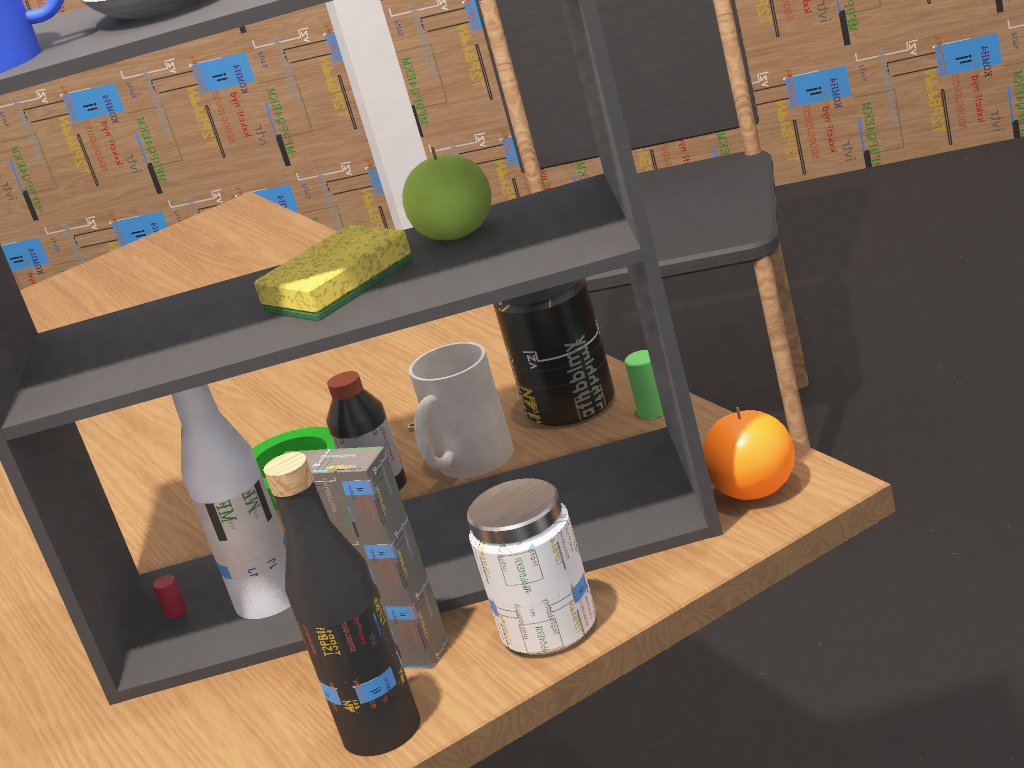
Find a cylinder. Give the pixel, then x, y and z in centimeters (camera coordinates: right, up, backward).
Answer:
[643,385], at (12.0, -0.1, -156.5)

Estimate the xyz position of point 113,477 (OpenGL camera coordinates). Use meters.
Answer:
(-0.411, -0.097, -1.769)

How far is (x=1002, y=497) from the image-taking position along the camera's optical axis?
8.700ft

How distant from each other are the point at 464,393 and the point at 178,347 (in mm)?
300

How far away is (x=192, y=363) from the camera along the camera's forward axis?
4.248 feet

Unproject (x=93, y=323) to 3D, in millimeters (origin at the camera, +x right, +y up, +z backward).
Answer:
(-349, 50, -1429)

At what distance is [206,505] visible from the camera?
1.382m

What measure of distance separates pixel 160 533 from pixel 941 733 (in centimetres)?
110.7

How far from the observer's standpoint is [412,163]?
4.074m

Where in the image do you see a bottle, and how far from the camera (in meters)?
[232, 506], 1.380 meters

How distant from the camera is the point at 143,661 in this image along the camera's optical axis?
1414 mm

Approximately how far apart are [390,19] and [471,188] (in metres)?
2.690

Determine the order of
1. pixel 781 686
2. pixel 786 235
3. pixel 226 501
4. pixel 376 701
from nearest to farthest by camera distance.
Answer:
pixel 376 701
pixel 226 501
pixel 781 686
pixel 786 235

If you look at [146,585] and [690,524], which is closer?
[690,524]

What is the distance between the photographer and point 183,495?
5.547 feet

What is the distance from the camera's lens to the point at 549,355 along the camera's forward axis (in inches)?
62.01

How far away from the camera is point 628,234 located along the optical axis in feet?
4.264

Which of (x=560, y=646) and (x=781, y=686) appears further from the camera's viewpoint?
(x=781, y=686)

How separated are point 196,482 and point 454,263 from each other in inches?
10.73
